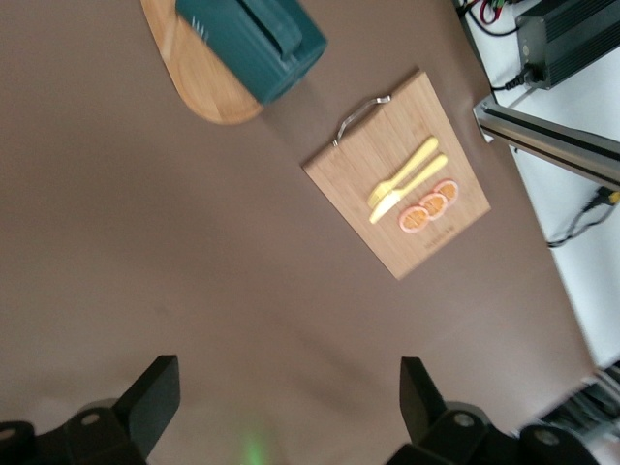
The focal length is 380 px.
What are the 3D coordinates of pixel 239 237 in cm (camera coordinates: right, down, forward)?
(-12.6, 0.2, 64.5)

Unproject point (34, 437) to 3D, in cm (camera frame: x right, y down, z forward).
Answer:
(-7.6, 5.5, 10.2)

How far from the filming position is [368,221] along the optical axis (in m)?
0.689

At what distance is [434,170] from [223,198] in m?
0.367

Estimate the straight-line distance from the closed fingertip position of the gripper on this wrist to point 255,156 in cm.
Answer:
46.3

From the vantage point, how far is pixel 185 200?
0.584m

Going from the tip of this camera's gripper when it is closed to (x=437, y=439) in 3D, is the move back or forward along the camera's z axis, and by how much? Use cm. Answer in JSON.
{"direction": "back", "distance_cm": 6.8}

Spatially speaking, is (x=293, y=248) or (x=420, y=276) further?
(x=420, y=276)

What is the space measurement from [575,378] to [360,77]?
1.363 m

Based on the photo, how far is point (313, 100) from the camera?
1.844 feet

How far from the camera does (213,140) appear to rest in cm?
55.0

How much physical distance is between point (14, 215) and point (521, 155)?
867 millimetres

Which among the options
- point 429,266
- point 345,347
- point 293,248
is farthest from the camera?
point 345,347

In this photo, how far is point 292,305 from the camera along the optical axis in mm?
760

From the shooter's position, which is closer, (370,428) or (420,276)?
(420,276)

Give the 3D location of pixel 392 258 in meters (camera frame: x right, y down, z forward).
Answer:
(0.161, 0.043, 0.758)

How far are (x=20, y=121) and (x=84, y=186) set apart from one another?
0.345ft

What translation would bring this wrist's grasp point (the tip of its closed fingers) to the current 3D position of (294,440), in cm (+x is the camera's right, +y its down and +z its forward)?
(-4.1, 48.7, 84.3)

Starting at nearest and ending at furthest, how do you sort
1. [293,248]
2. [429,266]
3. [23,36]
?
[23,36] → [293,248] → [429,266]

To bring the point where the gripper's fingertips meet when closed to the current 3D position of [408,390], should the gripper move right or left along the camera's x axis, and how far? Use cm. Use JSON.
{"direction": "right", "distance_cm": 4.6}

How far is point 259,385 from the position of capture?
2.804 ft

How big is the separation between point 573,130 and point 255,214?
0.482 m

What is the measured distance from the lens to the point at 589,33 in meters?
0.581

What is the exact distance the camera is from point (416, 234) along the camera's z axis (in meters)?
0.739

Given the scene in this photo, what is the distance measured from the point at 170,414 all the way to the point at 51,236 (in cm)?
53.4

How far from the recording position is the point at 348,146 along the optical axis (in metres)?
0.601

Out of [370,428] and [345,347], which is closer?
[345,347]
